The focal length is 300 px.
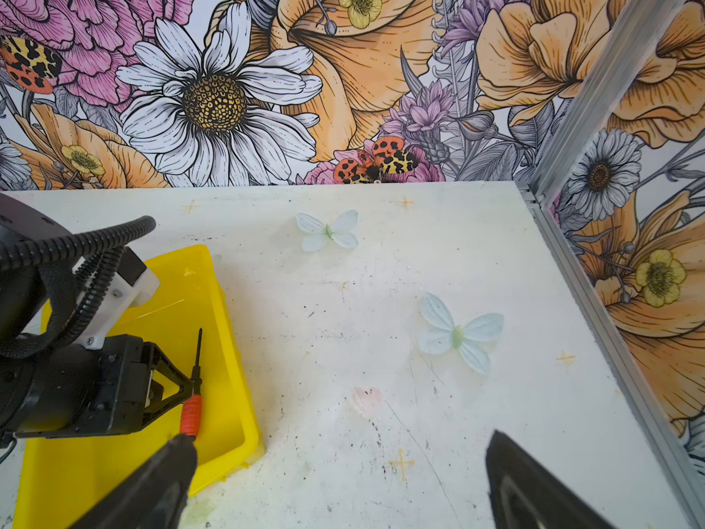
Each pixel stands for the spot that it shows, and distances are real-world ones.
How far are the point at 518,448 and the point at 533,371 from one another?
1.077 ft

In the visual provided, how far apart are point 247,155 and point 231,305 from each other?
27.0cm

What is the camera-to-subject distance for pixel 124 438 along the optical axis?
29.5 centimetres

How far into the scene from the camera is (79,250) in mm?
139

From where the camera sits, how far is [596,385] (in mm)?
342

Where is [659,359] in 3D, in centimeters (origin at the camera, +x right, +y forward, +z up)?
(38.0, 38.0, -11.1)

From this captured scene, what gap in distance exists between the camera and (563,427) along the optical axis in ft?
1.037

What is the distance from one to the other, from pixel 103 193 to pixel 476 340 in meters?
0.673

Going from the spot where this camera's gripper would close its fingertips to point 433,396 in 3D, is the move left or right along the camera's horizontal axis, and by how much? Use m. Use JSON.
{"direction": "right", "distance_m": 0.097}

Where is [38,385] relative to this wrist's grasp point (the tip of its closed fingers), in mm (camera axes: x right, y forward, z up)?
(-187, 77, -15)

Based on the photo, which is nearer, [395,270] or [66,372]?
[66,372]

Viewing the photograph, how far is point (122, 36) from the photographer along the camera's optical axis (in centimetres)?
39.8

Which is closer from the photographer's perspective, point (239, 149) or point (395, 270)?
point (395, 270)

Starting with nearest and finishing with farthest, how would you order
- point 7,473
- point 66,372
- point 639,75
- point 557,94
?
point 66,372 < point 7,473 < point 639,75 < point 557,94

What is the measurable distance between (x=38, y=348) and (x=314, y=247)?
334mm

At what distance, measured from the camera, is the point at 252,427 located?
24.2 cm

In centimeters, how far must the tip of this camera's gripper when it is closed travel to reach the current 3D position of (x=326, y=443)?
24.4

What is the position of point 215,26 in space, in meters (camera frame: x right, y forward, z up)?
(-0.181, 0.395, 0.292)

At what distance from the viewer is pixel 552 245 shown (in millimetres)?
491

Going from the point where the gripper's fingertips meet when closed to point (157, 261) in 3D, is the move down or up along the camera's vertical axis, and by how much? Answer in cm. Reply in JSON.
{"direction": "up", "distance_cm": 5.8}

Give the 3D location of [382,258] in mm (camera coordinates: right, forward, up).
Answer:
(44, 448, 6)

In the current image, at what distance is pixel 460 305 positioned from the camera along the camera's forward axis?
1.323 ft

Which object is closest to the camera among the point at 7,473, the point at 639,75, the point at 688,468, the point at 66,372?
the point at 66,372

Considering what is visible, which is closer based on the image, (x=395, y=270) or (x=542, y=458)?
(x=542, y=458)

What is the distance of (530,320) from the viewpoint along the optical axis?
0.391 metres

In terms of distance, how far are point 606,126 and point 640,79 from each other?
6.0cm

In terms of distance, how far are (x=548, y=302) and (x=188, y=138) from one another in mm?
606
